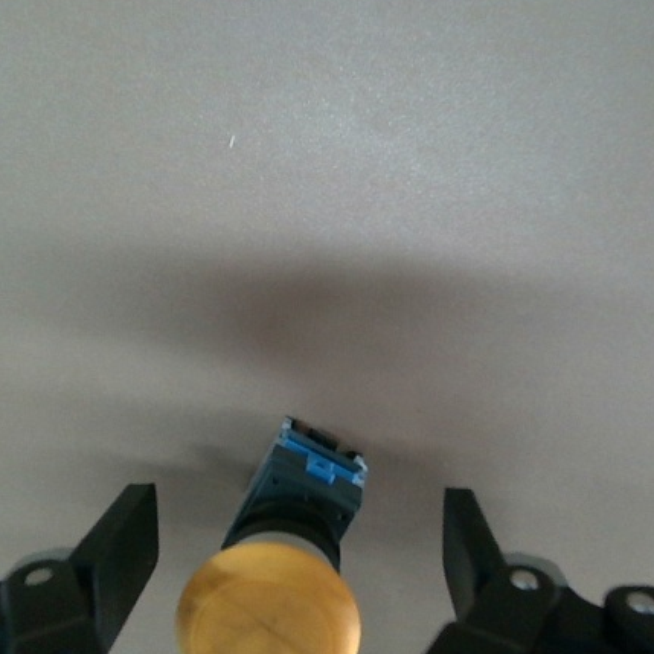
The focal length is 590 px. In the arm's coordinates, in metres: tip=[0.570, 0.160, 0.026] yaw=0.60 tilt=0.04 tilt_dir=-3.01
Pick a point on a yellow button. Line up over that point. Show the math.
Yellow button: at (272, 599)
Where the gripper would land: (305, 511)
Error right in the image: about -0.001 m
Error up in the image: about 0.007 m, ignoring height (the point only appears below the landing spot because of the viewpoint)
Image right, in the arm's axes = (cos(yaw), sin(yaw)) = (cos(0.60), sin(0.60)) = (0.825, 0.565)
Image up, in the arm's axes = (-sin(yaw), cos(yaw)) = (-0.565, 0.825)
Move = error right * image right + error up * image up = -0.001 * (0.825, 0.565) + 0.007 * (-0.565, 0.825) = (-0.005, 0.005) m
Target = tip + move = (0.570, 0.160) + (-0.005, 0.005) = (0.565, 0.165) m
Distance to move = sqrt((-0.005)^2 + 0.005^2) = 0.007 m
Lined up before moving (within 0.02 m)? 0.007 < 0.02, so yes
